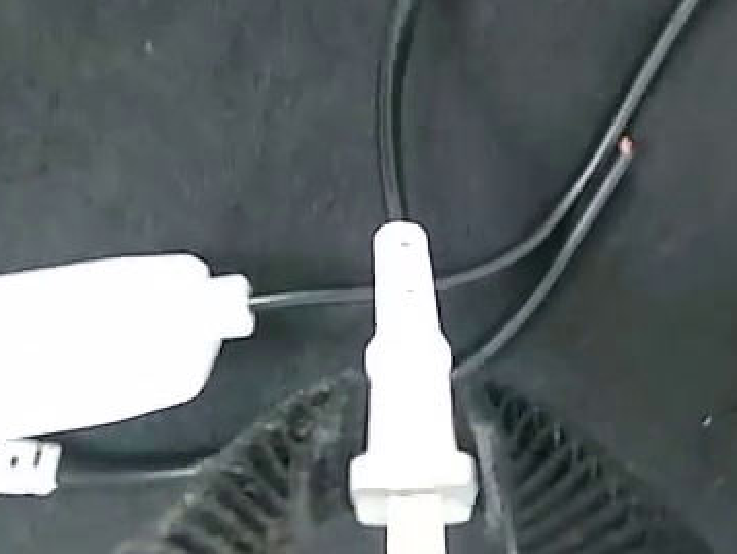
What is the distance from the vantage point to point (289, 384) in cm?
17.5

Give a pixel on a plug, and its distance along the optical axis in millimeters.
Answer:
(410, 382), 123 millimeters

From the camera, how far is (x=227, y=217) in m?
0.170

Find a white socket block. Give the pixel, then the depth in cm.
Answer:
(31,342), 15.2 cm

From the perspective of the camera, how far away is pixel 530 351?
0.175 metres

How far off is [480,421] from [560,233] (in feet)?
0.198

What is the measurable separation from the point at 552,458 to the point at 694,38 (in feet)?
0.307

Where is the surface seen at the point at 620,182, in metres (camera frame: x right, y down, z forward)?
(0.047, -0.018, 0.170)

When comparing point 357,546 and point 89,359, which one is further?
point 357,546

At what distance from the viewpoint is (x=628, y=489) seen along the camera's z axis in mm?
102

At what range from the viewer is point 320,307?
0.173m

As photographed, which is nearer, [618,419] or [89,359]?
[89,359]

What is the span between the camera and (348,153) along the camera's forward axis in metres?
0.169

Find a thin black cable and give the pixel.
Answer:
(396,64)

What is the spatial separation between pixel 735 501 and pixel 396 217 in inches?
3.48

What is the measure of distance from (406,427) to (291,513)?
23 mm

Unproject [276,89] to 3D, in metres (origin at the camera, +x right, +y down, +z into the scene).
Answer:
(-0.016, -0.033, 0.167)

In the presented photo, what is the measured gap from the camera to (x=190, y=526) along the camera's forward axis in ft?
0.330

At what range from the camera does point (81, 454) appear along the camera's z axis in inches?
6.97
